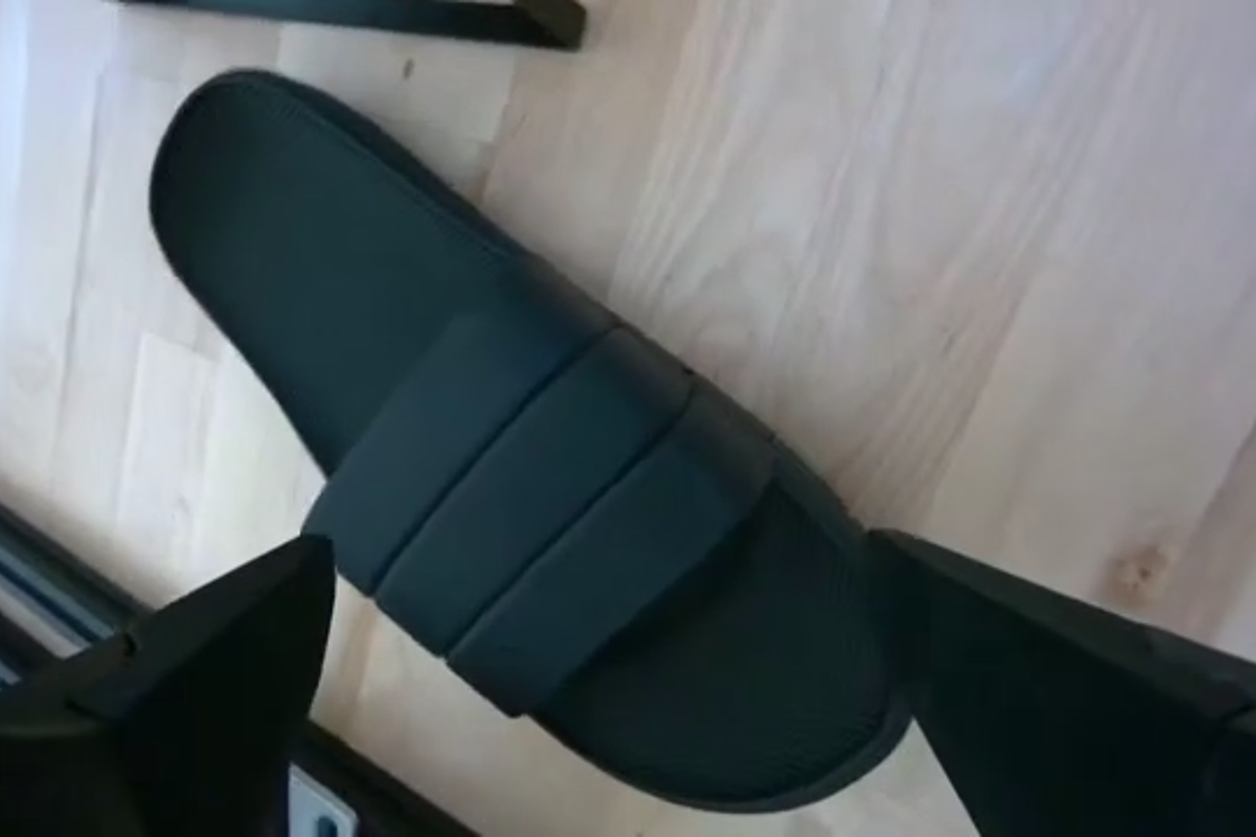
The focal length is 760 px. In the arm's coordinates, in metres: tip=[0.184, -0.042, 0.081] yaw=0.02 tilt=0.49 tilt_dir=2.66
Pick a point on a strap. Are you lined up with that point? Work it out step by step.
Strap: pixel (654, 526)
Spot straight below the gripper: (703, 479)
Error right in the image ≈ -0.010 m
Error up in the image ≈ -0.011 m
Image right, in the arm's axes = (cos(yaw), sin(yaw)) = (cos(0.02), sin(0.02)) = (1.000, 0.020)
Image up, in the arm's axes = (-sin(yaw), cos(yaw)) = (-0.020, 1.000)
Move = error right × image right + error up × image up = -0.010 × (1.000, 0.020) + (-0.011) × (-0.020, 1.000) = (-0.010, -0.011) m
Target = tip + move = (0.184, -0.042) + (-0.010, -0.011) = (0.174, -0.053) m
Distance to move = √((-0.010)² + (-0.011)²) = 0.015 m
Lined up (within 0.02 m)? 0.015 < 0.02, so yes
